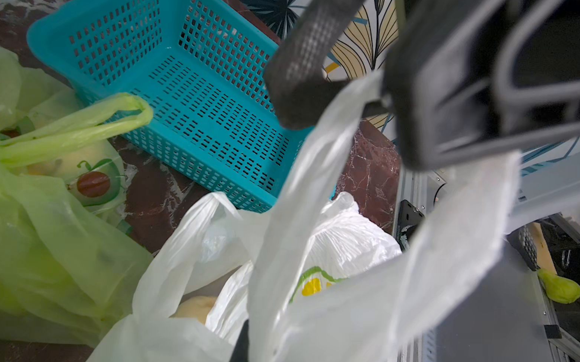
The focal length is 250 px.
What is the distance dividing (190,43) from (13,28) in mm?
230

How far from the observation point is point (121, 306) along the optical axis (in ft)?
0.669

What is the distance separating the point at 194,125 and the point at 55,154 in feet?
0.738

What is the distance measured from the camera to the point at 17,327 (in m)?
0.190

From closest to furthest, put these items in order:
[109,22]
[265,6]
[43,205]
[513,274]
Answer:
[43,205]
[109,22]
[265,6]
[513,274]

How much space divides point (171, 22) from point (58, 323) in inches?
16.30

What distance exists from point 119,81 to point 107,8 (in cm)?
8.7

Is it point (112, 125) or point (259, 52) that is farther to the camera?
point (259, 52)

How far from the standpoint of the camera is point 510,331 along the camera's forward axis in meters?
0.609

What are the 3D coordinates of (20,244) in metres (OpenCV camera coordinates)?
(-0.173, 0.038, 0.144)

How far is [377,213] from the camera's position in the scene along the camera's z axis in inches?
21.37

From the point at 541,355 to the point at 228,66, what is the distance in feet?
2.998

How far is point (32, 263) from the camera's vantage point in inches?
5.99

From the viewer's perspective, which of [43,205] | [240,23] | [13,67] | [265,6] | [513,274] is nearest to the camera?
[43,205]

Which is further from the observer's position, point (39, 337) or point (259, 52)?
point (259, 52)

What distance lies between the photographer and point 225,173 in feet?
0.850

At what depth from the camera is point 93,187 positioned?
225mm

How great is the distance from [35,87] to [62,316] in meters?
0.201

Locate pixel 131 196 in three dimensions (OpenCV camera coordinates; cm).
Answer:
(-19.9, 1.9, 29.4)

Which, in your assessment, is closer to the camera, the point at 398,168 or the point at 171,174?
the point at 171,174

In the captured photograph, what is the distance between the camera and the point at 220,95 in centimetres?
44.3

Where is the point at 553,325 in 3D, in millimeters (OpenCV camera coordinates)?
(652, 339, 684)

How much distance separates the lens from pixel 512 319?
636mm
